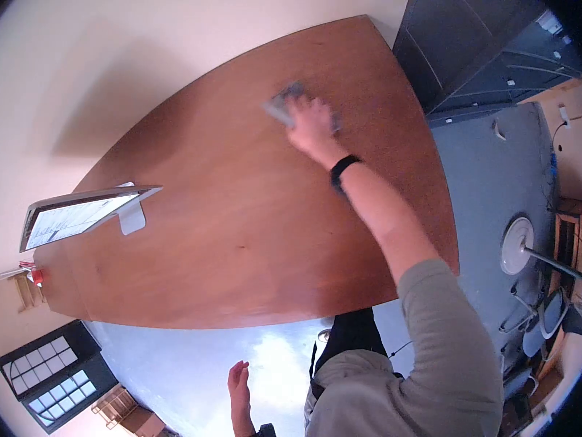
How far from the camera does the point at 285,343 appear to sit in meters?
1.468

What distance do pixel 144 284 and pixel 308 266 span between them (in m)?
0.736

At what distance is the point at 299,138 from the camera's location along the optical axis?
46.2 cm

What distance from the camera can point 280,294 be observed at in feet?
1.958

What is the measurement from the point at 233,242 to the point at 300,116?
14.84 inches

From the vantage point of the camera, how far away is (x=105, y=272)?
900 mm

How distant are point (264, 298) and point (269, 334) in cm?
101.6

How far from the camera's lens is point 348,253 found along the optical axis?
1.789 ft

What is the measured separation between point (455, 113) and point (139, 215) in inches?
66.69

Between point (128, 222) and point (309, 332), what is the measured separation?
4.370 feet

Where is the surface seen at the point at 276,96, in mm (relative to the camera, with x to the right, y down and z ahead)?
(-32, -295, 484)

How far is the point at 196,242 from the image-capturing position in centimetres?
64.3

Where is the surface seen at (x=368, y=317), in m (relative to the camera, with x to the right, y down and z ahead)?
(0.287, 0.363, 0.730)

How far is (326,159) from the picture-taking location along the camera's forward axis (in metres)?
0.441

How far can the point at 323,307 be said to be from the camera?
22.67 inches

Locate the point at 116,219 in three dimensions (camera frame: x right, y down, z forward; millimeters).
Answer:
(-710, 4, 709)

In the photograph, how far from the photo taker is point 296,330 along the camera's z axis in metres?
1.433

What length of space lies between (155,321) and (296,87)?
1.168 meters
